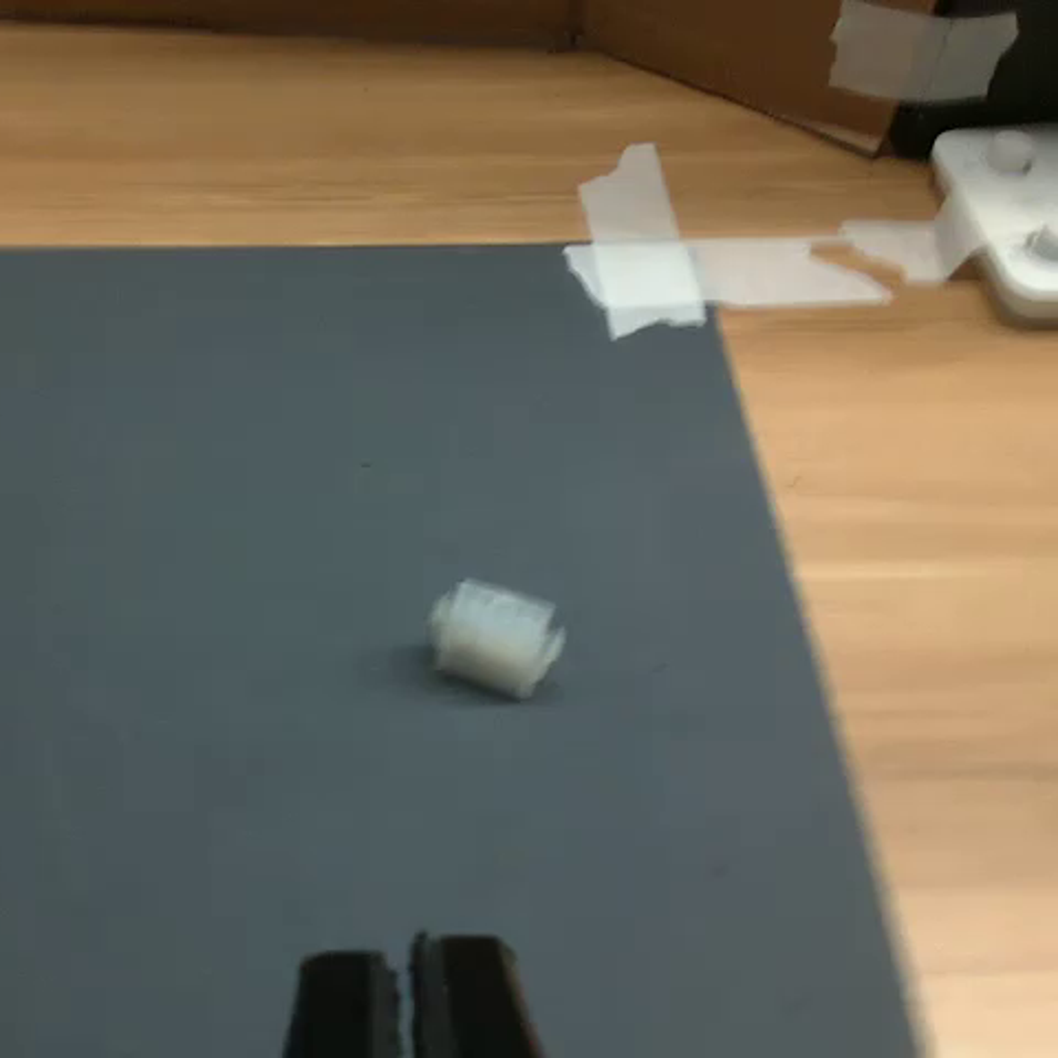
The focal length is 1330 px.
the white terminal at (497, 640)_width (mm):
32
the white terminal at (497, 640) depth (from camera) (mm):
315
